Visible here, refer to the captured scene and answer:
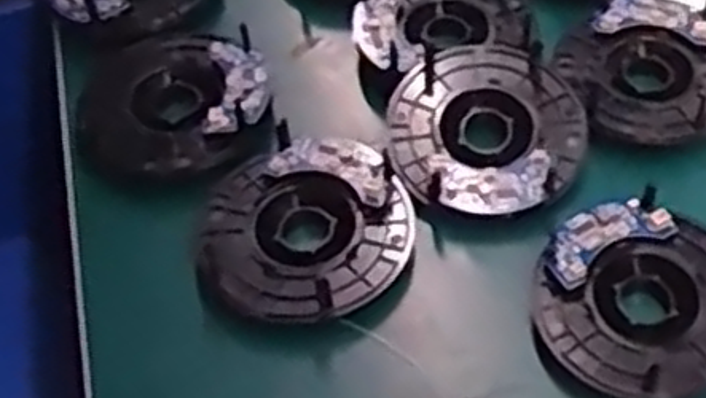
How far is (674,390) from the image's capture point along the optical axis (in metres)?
0.458

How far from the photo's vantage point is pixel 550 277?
0.491 metres

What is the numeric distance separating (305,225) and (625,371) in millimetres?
170

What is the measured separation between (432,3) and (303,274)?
7.76 inches

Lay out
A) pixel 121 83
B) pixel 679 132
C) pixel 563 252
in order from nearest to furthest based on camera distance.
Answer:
pixel 563 252 < pixel 679 132 < pixel 121 83

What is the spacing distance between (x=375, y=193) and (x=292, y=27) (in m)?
0.162

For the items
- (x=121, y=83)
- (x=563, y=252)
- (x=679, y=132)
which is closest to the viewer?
(x=563, y=252)

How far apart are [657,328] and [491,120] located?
0.144m

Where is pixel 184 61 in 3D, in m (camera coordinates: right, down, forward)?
(-0.095, -0.078, 0.597)

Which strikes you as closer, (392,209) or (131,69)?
(392,209)

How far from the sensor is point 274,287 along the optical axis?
1.654 ft

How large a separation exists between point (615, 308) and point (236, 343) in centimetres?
18.3

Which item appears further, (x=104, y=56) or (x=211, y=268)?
(x=104, y=56)

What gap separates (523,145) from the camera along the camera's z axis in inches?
21.41

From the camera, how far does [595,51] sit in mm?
580

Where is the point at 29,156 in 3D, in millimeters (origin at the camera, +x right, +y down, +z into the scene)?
(-297, -40, 996)

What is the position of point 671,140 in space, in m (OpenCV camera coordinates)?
(0.168, -0.030, 0.541)

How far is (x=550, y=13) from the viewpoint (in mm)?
604

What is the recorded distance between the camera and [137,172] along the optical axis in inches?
21.72

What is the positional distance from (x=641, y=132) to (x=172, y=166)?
246 mm

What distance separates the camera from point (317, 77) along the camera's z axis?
606 mm

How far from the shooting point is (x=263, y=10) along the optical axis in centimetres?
63.7

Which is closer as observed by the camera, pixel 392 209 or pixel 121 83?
pixel 392 209
